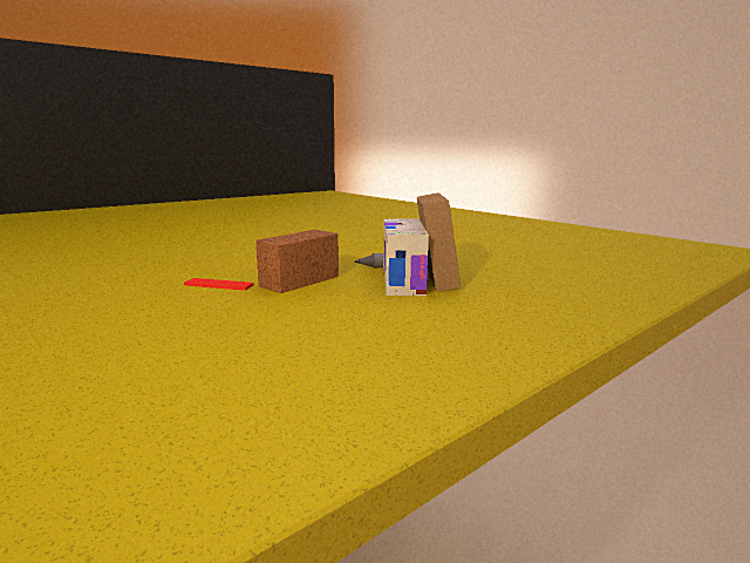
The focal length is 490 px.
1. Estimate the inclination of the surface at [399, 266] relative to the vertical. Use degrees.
0
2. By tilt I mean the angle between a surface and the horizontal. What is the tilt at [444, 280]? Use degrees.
90
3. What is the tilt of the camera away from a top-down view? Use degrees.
74
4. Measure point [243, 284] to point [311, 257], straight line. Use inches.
3
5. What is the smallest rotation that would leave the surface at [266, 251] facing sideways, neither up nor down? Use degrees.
0
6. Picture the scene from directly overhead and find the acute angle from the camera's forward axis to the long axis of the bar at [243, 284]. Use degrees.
77
